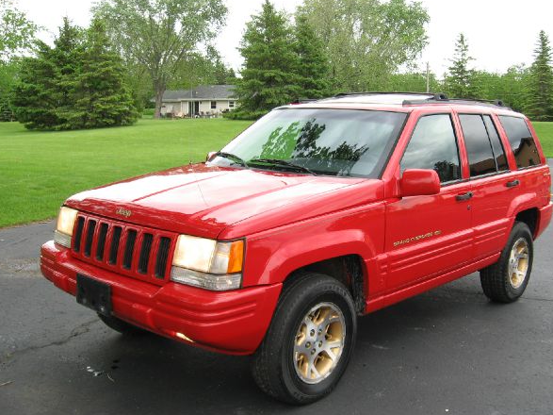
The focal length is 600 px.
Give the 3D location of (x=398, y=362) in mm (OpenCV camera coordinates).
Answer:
(893, 1130, 4356)

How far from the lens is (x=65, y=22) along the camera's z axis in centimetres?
5174

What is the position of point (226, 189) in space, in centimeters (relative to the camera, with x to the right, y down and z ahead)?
(-32, -12, 388)

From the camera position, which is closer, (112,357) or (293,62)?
(112,357)

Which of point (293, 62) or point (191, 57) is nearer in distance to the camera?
point (293, 62)

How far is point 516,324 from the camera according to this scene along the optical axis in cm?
522

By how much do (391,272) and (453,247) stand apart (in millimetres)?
818

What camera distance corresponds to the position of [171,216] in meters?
3.44

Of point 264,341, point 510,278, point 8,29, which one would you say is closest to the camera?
point 264,341

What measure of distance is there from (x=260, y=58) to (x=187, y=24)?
20.9 m

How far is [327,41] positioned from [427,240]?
60797 mm

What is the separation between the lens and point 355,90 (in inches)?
2365

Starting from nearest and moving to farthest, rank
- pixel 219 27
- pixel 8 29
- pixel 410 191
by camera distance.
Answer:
1. pixel 410 191
2. pixel 8 29
3. pixel 219 27

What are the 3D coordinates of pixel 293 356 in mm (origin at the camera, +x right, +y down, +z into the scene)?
(101, 883, 3564)

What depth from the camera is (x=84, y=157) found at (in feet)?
81.1

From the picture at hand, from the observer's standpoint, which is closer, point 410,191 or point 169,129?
point 410,191

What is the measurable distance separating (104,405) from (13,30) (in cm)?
2679

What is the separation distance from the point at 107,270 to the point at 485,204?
10.4 ft

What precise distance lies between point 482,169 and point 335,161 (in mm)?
1557

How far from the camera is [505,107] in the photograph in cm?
608

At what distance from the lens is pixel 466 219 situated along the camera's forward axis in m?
4.85

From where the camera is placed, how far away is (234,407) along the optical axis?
3.65 meters

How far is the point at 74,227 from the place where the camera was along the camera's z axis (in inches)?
159
